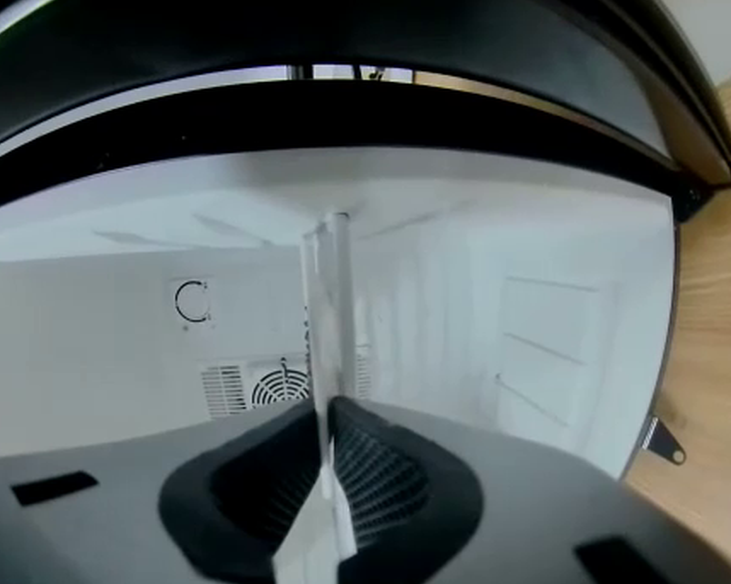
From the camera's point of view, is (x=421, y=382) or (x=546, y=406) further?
(x=421, y=382)

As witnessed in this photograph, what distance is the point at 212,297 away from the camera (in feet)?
0.773

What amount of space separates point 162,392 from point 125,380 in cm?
5.3

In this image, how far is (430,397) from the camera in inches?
12.25

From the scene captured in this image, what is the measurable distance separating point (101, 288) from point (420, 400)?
405mm

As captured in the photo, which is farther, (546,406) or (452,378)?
(452,378)

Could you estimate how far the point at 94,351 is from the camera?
0.685ft

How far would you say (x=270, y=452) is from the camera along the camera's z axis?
0.071 metres

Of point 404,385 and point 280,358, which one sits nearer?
point 280,358

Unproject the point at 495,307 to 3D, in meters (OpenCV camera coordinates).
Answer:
(0.156, 0.019, 0.301)

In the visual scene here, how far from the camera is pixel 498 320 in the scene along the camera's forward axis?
303 mm

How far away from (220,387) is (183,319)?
8.7 centimetres

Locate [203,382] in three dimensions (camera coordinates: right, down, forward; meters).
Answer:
(-0.178, 0.105, 0.247)

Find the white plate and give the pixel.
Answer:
(329, 354)

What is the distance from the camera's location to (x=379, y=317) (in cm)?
27.9

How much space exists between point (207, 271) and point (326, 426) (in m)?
0.209

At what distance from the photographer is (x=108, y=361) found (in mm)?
214

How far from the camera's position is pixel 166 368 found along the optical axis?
23.4 cm
